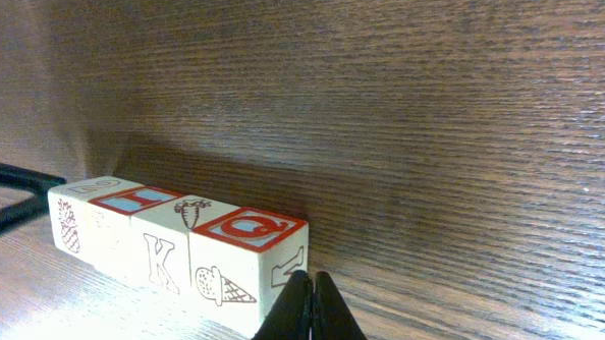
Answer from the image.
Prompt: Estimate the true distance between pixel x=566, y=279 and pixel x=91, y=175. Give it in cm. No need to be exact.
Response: Looks like 22 cm.

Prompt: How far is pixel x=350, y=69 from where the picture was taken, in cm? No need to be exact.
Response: I'd estimate 10 cm.

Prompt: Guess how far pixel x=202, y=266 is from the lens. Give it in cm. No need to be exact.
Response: 11 cm from the camera.

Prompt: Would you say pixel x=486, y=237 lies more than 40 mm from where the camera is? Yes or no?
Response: Yes

